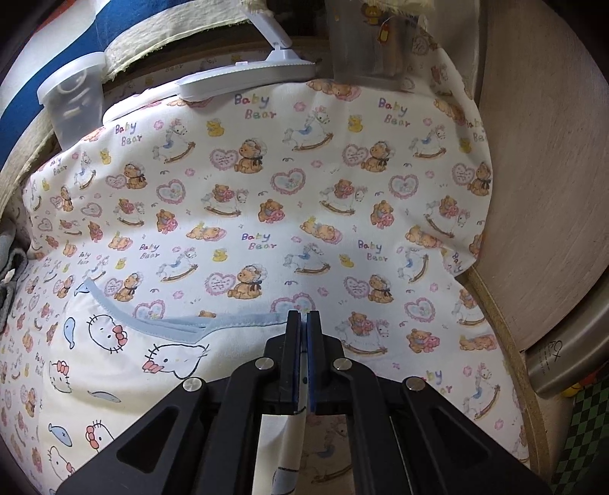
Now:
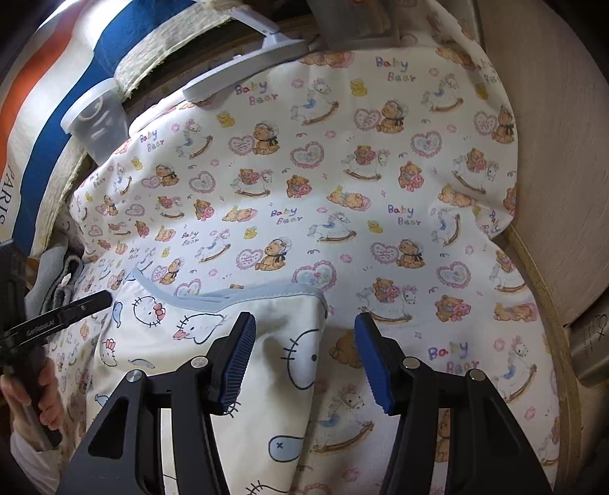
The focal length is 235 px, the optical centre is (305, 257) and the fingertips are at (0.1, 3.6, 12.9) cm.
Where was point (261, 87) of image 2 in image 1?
[262, 101]
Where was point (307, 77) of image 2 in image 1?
[310, 103]
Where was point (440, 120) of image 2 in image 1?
[421, 165]
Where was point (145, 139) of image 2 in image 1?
[121, 130]
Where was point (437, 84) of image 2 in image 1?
[427, 132]
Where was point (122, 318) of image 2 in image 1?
[76, 338]
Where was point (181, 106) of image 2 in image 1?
[168, 102]
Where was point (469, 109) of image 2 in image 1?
[449, 159]
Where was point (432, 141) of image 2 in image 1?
[409, 184]
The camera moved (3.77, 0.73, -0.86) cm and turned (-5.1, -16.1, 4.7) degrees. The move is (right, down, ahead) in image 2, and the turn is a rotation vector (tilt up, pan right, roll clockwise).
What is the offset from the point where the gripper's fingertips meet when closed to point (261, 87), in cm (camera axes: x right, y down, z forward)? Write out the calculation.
Match in image 1: (262, 101)
Lens distortion: significant, but it mostly cancels in the depth
With the camera's turn undone = (262, 101) rotated by (5.1, 16.1, -4.7) degrees = (314, 74)
Shift in x = 314 - 261 = 53 px
Pixels from centre = 314 - 305 = 9 px
Depth = (focal length * move right - pixels from centre * move ahead) / shift = (235 * 3.77 - 9 * (-0.86)) / 53 = (885.95 - (-7.74)) / 53 = 893.69 / 53 = 16.9 cm
Right of the camera ≈ -4.0 cm
Down from the camera ≈ -15.4 cm
From the fingertips = (right, down, depth) - fingertips = (-4.0, -15.4, 16.9) - (0.1, 3.6, 12.9) = (-4.1, -19.0, 4.0) cm
Between the fingers? no
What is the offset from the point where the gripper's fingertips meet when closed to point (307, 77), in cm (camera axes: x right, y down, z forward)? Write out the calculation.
Match in image 1: (310, 103)
Lens distortion: significant, but it mostly cancels in the depth
With the camera's turn undone = (310, 103) rotated by (5.1, 16.1, -4.7) degrees = (366, 61)
Shift in x = 366 - 307 = 59 px
Pixels from centre = 366 - 305 = 61 px
Depth = (focal length * move right - pixels from centre * move ahead) / shift = (235 * 3.77 - 61 * (-0.86)) / 59 = (885.95 - (-52.46)) / 59 = 938.41 / 59 = 15.9 cm
Right of the camera ≈ 0.2 cm
Down from the camera ≈ -15.5 cm
From the fingertips = (right, down, depth) - fingertips = (0.2, -15.5, 15.9) - (0.1, 3.6, 12.9) = (0.1, -19.1, 3.0) cm
Between the fingers? no
